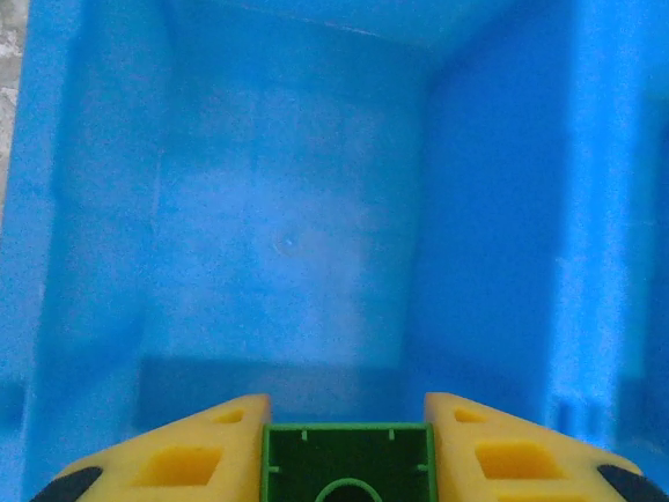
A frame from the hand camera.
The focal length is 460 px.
In the actual world, the spot at pixel (140, 448) is how far from the spot at pixel (303, 231), in inches?

The real-world distance between the spot at pixel (140, 448) and the spot at pixel (303, 231) is approximately 6.2 in.

Is the spot at pixel (239, 304) more remote from the camera than the spot at pixel (629, 265)?

no

How far does the spot at pixel (460, 194) sit from the spot at pixel (239, 304), in inches?

The spot at pixel (460, 194) lies at a distance from the spot at pixel (239, 304) of about 4.4 in.

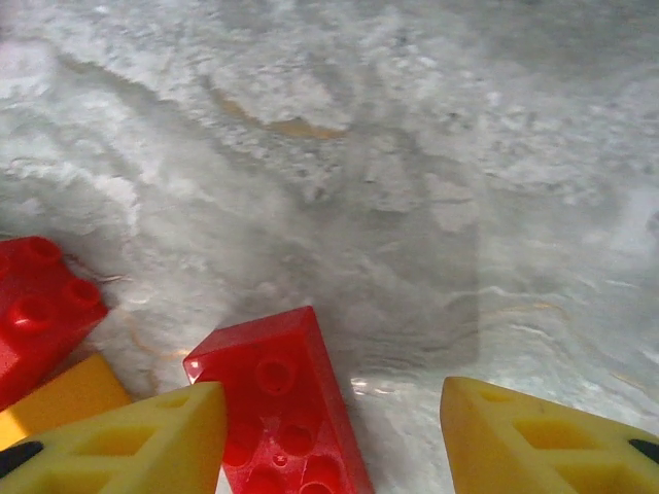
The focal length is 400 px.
In the actual world, the spot at pixel (157, 368) is how far from the spot at pixel (141, 33), in inches?

The real-world distance between the spot at pixel (157, 368) and the spot at pixel (141, 33) is approximately 3.7 in.

How far does the spot at pixel (206, 131) sit from the spot at pixel (145, 306), in inches?

The spot at pixel (206, 131) lies at a distance from the spot at pixel (145, 306) of about 2.1 in.

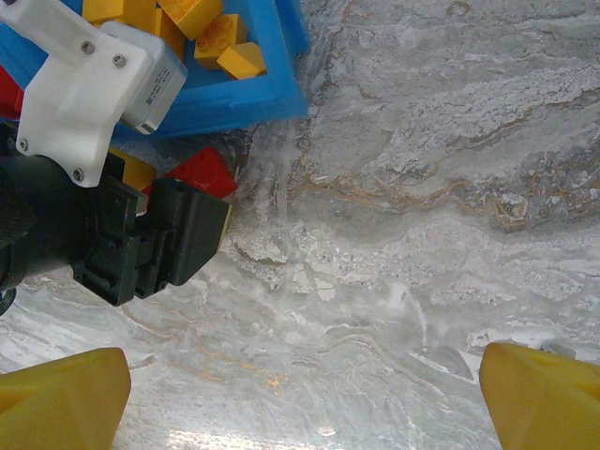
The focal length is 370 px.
In the actual world, the spot at pixel (114, 135) is how far from the spot at pixel (574, 346), in inches?

The real-world distance between the spot at pixel (114, 135) and the spot at pixel (574, 346) is approximately 12.9 in.

How far does the spot at pixel (276, 182) sit from the spot at pixel (139, 173), in inches?

The spot at pixel (276, 182) lies at a distance from the spot at pixel (139, 173) of about 4.0 in.

